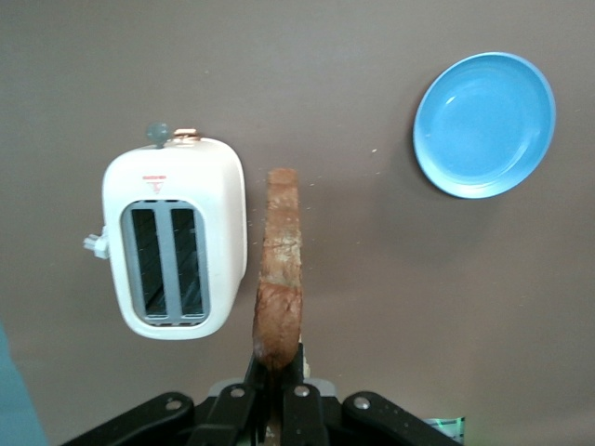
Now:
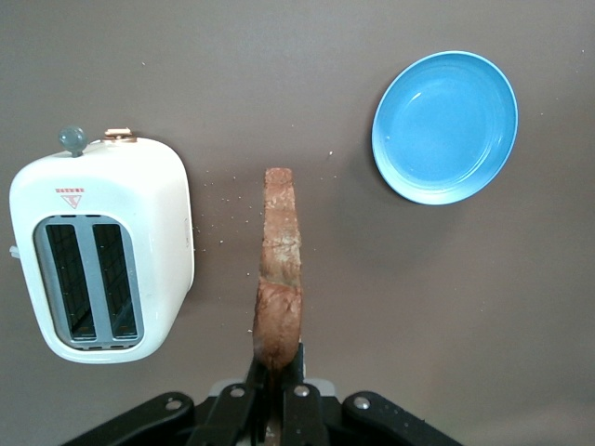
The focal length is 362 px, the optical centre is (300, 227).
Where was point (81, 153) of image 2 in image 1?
[163, 146]
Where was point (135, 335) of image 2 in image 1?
[201, 314]
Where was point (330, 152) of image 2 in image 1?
[374, 150]
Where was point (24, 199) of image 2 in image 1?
[115, 186]
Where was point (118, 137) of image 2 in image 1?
[185, 136]
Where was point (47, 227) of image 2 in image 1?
[132, 211]
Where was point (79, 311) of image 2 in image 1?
[152, 290]
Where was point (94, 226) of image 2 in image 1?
[171, 210]
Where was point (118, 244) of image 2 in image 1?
[189, 228]
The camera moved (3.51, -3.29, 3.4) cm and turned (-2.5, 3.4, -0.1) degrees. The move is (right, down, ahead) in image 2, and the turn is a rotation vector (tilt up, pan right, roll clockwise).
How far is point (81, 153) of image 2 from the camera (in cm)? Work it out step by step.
Match in image 1: (163, 146)
Lens distortion: small
With the camera's turn undone = (163, 146) rotated by (2.5, -3.4, 0.1) degrees = (136, 127)
Disparity in x = 136 - 81 = 55 px
Pixels from centre = 136 - 300 = -164 px
Depth = (focal length * move right - pixels from centre * move ahead) / disparity = (362 * 3.51 - (-164) * 3.4) / 55 = (1270.62 - (-557.6)) / 55 = 1828.22 / 55 = 33.2 cm
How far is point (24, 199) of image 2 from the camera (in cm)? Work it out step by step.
Match in image 1: (115, 186)
Lens distortion: small
With the camera's turn undone = (115, 186) rotated by (2.5, -3.4, 0.1) degrees = (86, 168)
Disparity in x = 86 - 24 = 62 px
Pixels from centre = 86 - 300 = -214 px
Depth = (focal length * move right - pixels from centre * move ahead) / disparity = (362 * 3.51 - (-214) * 3.4) / 62 = (1270.62 - (-727.6)) / 62 = 1998.22 / 62 = 32.2 cm
